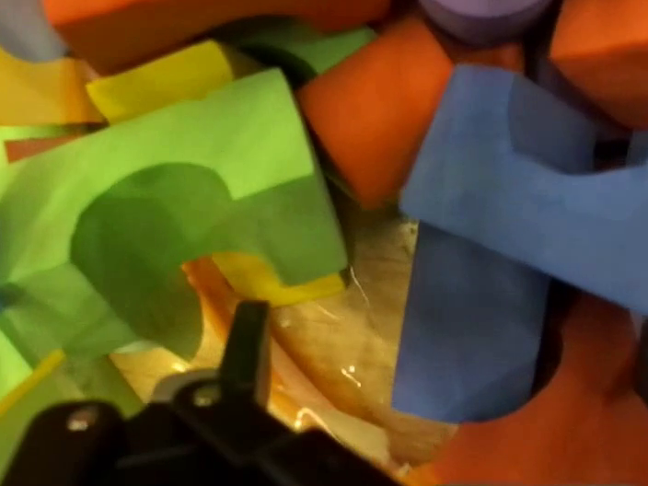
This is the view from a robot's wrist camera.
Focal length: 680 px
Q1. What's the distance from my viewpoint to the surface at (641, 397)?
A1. about 15.8 cm

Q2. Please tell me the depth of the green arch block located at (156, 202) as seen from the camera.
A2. about 16.3 cm

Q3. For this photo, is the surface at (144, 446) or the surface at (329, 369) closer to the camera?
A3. the surface at (144, 446)

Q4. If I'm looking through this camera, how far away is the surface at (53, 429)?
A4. about 10.2 cm

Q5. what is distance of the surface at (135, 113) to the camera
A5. about 16.1 cm

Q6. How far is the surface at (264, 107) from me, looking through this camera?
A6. about 15.1 cm

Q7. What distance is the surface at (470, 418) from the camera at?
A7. about 16.1 cm

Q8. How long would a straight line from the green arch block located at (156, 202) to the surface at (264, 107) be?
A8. about 3.6 cm

